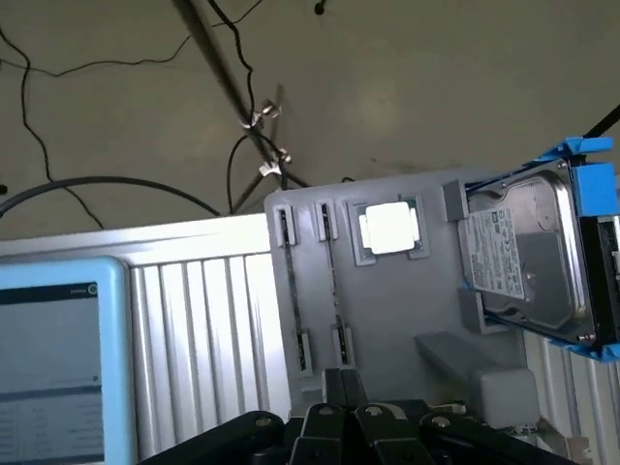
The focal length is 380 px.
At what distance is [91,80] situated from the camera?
4.046 feet

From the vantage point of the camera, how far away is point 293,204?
1.126 feet

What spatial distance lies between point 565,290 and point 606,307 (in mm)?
19

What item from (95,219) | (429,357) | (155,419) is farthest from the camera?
(95,219)

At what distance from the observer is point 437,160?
1207mm

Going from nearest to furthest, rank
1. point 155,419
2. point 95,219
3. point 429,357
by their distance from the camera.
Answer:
point 429,357 < point 155,419 < point 95,219

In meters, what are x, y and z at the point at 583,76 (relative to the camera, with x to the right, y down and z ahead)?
(0.887, -0.520, 1.218)

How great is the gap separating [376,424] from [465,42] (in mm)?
1410

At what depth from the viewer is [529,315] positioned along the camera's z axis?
239 millimetres

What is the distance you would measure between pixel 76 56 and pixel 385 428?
152.9 centimetres

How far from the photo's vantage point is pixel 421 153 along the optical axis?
3.965 ft

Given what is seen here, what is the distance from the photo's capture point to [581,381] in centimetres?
34.4

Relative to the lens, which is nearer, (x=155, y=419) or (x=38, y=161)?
(x=155, y=419)

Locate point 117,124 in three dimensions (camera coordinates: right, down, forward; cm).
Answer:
(-61.9, -36.4, 122.3)

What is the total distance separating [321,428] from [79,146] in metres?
1.388

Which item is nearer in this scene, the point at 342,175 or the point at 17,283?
the point at 17,283

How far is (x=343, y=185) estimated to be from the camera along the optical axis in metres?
0.345

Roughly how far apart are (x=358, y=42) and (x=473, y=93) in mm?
405

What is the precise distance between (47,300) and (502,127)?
1291 millimetres

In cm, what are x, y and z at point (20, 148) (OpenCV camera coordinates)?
(-93.3, -28.6, 121.9)

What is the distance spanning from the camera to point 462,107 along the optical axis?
3.991 ft

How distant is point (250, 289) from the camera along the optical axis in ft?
1.147

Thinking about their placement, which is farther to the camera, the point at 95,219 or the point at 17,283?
the point at 95,219
